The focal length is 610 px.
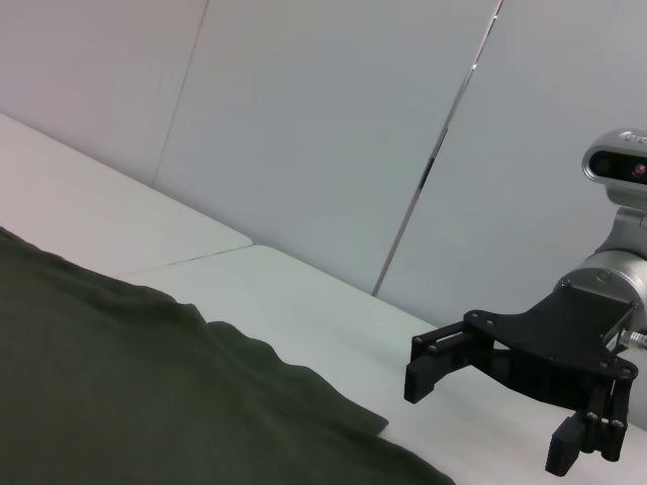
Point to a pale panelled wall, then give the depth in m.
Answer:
(325, 120), 0.797 m

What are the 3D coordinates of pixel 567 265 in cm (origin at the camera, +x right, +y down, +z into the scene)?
(28.2, 2.2, 69.7)

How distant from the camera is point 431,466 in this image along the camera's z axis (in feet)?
1.391

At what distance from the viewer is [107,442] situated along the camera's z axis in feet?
1.130

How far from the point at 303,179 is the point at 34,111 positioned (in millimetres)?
449

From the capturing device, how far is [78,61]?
91.2cm

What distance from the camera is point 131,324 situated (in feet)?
1.555

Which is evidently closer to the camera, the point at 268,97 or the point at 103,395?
the point at 103,395

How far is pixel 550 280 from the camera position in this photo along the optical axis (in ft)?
2.314

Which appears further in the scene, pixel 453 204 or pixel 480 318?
pixel 453 204

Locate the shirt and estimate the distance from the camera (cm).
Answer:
[120, 385], 39.8 cm

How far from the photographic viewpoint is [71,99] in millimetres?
927

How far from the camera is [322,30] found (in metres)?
0.783

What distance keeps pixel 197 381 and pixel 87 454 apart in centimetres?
11.0

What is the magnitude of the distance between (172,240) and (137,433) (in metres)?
0.371

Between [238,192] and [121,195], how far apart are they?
6.03 inches

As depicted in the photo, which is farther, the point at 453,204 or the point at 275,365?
the point at 453,204

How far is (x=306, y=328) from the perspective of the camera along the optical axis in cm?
60.3

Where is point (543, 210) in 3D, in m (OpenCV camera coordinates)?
(0.257, -0.040, 0.703)
